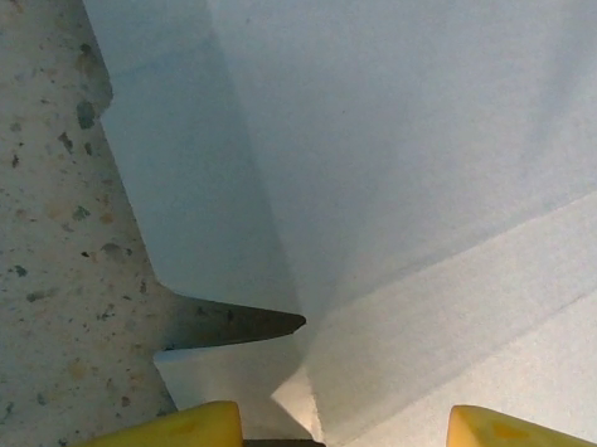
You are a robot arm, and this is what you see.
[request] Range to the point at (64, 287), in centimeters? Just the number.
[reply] 10.3
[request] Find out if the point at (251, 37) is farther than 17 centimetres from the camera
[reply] No
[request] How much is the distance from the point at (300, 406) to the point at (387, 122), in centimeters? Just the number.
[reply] 7.2
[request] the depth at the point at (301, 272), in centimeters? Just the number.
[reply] 11.3
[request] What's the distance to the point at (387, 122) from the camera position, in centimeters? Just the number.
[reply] 12.2
